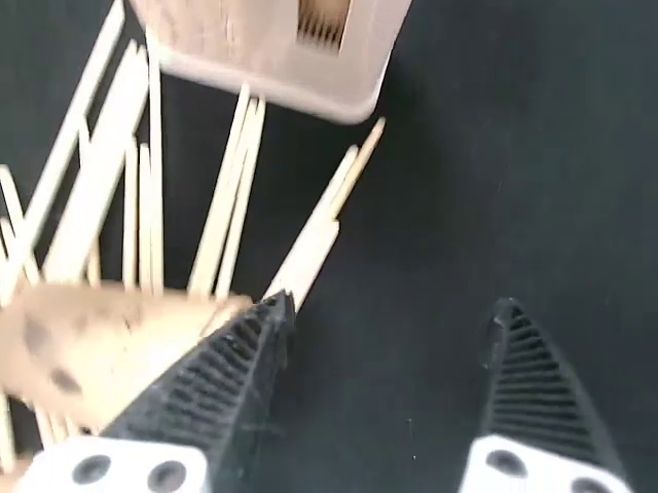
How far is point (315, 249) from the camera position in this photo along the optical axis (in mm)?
263

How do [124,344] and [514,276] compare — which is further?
[514,276]

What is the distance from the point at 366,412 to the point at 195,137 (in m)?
0.181

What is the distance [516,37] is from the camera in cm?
30.7

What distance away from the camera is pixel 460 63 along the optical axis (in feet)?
0.981

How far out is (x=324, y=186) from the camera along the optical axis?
0.273 m

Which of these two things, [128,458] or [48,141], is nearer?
[128,458]

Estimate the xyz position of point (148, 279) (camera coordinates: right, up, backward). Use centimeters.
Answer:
(-9.4, -2.2, -25.1)

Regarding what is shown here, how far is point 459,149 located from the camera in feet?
0.937

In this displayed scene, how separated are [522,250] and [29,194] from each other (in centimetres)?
28.1

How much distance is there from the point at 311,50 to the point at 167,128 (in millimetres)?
96

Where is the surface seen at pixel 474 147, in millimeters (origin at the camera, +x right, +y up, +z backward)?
(93, 56, -287)

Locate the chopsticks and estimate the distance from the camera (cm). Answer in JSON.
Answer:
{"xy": [228, 204], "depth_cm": 26.5}

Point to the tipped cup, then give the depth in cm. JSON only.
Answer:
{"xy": [94, 339], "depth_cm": 18.0}

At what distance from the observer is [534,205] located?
282 mm

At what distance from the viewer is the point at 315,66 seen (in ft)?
0.825

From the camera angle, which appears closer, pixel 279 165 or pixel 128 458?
pixel 128 458

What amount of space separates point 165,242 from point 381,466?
0.165m

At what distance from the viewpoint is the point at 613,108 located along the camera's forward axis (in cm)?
30.2
